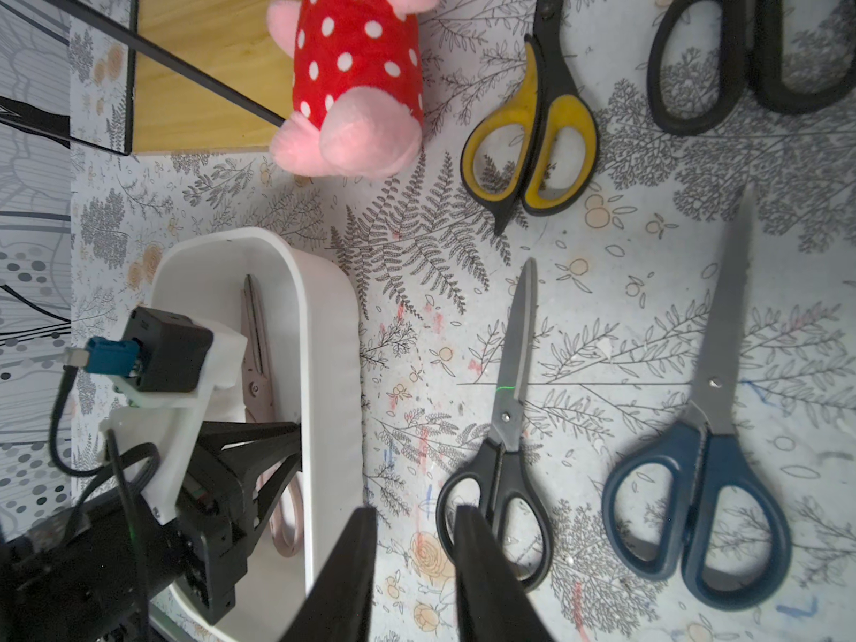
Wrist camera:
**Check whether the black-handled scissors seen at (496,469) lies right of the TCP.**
yes

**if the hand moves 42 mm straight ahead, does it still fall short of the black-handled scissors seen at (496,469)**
yes

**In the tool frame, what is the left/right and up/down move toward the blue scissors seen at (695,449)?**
12.4 cm to the right and 3.1 cm down

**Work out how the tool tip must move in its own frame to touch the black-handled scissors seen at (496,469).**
4.5 cm to the right, 7.4 cm down and 8.5 cm forward

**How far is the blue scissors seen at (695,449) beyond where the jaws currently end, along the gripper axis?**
5.7 cm

